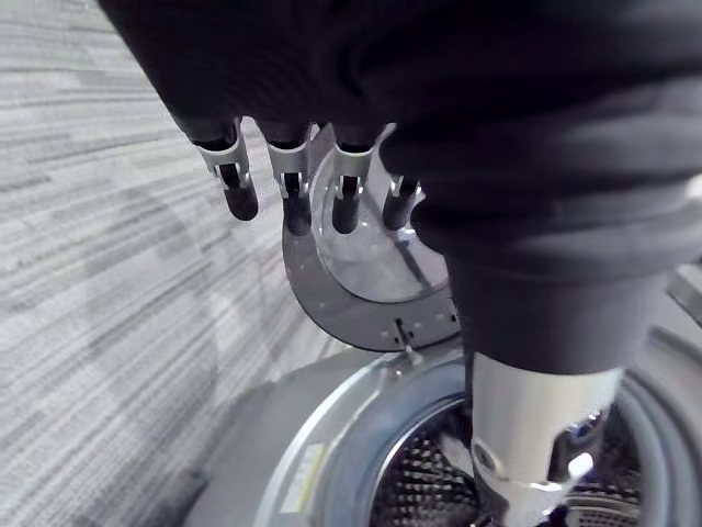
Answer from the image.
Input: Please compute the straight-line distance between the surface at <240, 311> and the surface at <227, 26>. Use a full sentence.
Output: The surface at <227, 26> lies at a distance from the surface at <240, 311> of about 75.9 centimetres.
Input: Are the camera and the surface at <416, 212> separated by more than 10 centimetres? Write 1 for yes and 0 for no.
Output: 0
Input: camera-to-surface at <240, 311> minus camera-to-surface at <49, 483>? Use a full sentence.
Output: Depth-wise, the surface at <240, 311> exceeds the surface at <49, 483> by 35.2 centimetres.
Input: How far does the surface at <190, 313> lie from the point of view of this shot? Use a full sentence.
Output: From where the picture was taken, the surface at <190, 313> is about 67.1 centimetres away.
